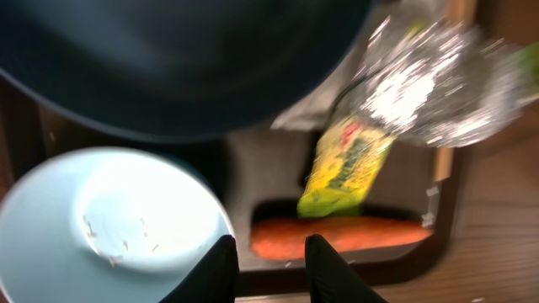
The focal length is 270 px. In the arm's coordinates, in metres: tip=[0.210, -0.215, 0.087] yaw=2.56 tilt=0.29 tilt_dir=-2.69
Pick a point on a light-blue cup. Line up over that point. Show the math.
Light-blue cup: pixel (114, 221)
Going straight down, the gripper lands at: (248, 170)
Error right in the image ≈ -0.091 m
Error up in the image ≈ -0.034 m
Image right, in the arm's axes = (cos(yaw), sin(yaw)) = (cos(2.56), sin(2.56)) = (-0.836, 0.549)
Image up, in the arm's axes = (-sin(yaw), cos(yaw)) = (-0.549, -0.836)
Move = error right × image right + error up × image up = -0.091 × (-0.836, 0.549) + (-0.034) × (-0.549, -0.836) = (0.095, -0.022) m
New position = tip + move = (0.210, -0.215) + (0.095, -0.022) = (0.305, -0.237) m
Distance to move = √(0.095² + (-0.022)²) = 0.098 m
Lined up before the move (within 0.02 m)? 0.098 ≥ 0.02, so no
